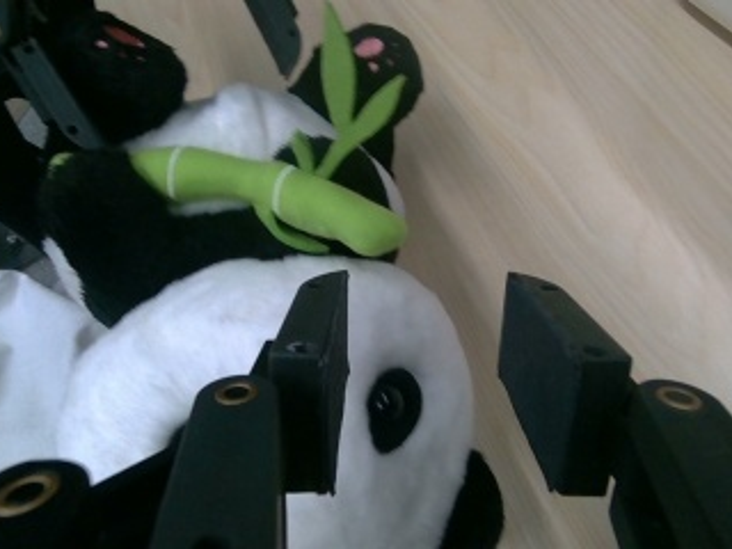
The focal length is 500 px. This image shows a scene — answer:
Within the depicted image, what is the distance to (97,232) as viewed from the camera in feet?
0.532

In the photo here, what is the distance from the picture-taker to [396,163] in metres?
0.281

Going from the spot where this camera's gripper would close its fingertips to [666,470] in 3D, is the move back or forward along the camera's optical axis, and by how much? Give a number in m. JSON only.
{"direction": "back", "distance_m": 0.056}

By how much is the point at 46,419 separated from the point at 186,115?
23.6cm

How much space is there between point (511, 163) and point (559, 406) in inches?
8.11

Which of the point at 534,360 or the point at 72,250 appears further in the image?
the point at 72,250

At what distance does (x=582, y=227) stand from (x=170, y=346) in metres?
0.188

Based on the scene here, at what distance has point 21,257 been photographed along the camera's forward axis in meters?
1.244

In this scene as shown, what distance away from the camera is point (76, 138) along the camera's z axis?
17.2 cm

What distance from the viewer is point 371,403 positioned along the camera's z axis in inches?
5.67

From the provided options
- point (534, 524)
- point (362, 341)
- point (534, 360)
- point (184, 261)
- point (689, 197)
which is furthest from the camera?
point (689, 197)

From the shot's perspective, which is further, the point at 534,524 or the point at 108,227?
the point at 534,524

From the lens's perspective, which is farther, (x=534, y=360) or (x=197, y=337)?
(x=197, y=337)

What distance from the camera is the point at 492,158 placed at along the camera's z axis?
0.264 meters

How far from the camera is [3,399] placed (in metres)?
0.327

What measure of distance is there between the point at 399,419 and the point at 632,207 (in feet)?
0.528

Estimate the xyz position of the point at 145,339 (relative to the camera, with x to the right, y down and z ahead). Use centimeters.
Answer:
(-6.5, 1.9, 14.8)

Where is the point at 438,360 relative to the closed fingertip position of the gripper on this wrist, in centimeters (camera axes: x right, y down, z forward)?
(1.2, 2.1, 4.6)

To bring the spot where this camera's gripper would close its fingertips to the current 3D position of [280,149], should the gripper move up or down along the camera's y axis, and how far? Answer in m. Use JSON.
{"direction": "up", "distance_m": 0.051}

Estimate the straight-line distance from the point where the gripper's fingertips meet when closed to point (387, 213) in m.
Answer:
0.046

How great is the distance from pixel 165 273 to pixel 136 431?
0.167 ft

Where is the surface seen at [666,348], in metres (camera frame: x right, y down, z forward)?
(0.125, 0.031, 0.203)

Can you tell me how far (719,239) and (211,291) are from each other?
0.696 ft

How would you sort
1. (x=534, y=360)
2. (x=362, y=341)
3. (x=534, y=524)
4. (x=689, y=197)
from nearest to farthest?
1. (x=534, y=360)
2. (x=362, y=341)
3. (x=534, y=524)
4. (x=689, y=197)

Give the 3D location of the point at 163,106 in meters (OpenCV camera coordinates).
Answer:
(-0.075, -0.063, 0.186)

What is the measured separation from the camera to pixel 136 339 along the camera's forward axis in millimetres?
149

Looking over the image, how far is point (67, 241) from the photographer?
0.162 metres
